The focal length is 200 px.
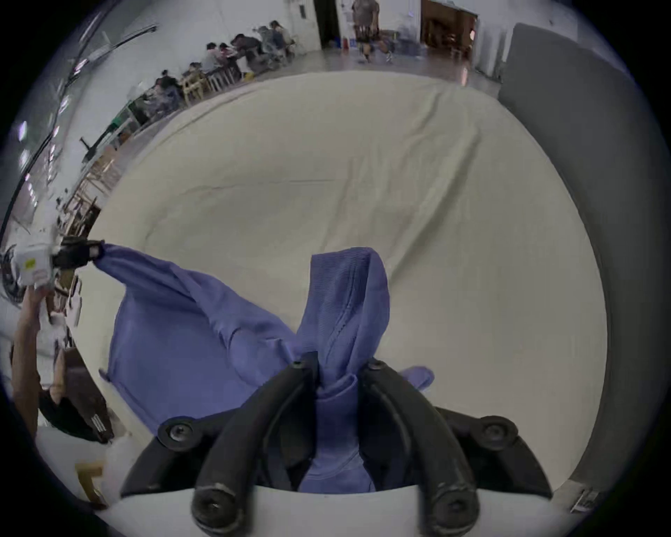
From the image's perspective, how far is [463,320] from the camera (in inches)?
8.23

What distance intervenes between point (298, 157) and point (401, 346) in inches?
14.50

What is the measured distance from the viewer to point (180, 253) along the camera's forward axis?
29.3cm

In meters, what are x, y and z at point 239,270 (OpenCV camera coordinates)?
(-0.138, 0.002, 0.266)

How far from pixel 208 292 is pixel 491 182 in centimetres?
48.8

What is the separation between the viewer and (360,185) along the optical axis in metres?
0.301

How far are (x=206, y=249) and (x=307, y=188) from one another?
199 millimetres

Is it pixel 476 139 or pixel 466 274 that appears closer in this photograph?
pixel 466 274

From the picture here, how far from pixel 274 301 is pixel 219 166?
0.372 metres

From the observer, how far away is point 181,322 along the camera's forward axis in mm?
172

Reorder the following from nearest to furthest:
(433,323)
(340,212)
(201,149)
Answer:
1. (433,323)
2. (340,212)
3. (201,149)

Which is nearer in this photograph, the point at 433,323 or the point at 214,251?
the point at 433,323

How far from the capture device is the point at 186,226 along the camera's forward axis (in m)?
0.317

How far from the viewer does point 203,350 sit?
15.9 cm

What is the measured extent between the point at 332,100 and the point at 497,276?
0.613 m

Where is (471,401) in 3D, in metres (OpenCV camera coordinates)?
(0.166, 0.162, 0.168)

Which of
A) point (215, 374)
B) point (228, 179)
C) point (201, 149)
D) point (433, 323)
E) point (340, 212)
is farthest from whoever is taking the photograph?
point (201, 149)

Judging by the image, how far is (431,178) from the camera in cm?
29.5

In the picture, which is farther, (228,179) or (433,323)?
(228,179)

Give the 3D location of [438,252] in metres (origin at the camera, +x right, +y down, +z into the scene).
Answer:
(0.139, -0.021, 0.245)

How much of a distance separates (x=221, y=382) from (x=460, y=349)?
0.857 ft

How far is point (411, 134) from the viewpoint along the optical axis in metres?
0.351

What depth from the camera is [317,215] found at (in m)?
0.286
